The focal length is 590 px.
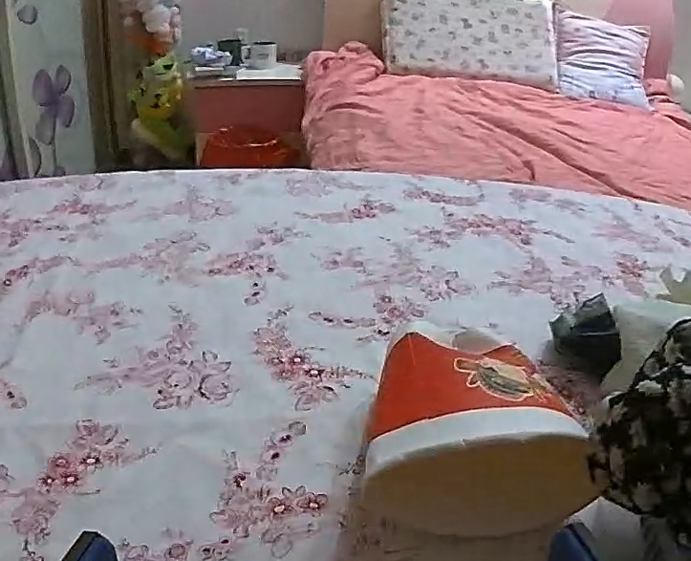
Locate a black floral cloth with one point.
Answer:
(682,442)

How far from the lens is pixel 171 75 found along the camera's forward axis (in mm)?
2097

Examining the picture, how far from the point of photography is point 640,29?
213.5 centimetres

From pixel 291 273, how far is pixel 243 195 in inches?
4.58

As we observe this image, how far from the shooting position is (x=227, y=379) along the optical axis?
0.819 feet

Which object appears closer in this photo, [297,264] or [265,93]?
[297,264]

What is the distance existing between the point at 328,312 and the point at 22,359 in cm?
15.5

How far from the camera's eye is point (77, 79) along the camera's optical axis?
195.9 cm

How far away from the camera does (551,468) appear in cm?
17.5

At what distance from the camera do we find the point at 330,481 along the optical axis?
0.678 ft

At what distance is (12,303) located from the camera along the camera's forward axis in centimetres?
29.1

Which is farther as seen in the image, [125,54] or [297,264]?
[125,54]

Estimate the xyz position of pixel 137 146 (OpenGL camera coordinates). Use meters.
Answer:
(-0.840, 0.569, -2.274)

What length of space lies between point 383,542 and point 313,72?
195.3 centimetres

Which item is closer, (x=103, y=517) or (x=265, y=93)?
(x=103, y=517)

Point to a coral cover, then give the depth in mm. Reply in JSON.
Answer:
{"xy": [529, 135], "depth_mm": 1559}

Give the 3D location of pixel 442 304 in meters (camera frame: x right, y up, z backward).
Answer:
(0.052, -0.012, -0.313)

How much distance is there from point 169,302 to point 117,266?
0.06m

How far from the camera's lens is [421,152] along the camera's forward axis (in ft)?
4.29
